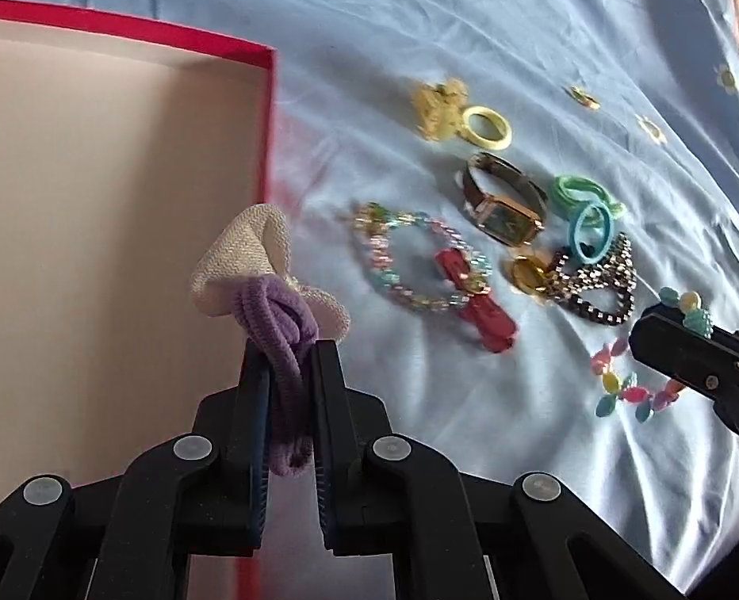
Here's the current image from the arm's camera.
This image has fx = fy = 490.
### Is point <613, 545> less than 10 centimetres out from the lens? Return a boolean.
True

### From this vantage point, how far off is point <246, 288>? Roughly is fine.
11 centimetres.

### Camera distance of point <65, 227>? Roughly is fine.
17 centimetres.

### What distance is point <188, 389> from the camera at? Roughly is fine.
17 centimetres.

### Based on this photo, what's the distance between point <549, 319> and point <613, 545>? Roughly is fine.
20 centimetres.

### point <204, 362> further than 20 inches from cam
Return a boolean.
False

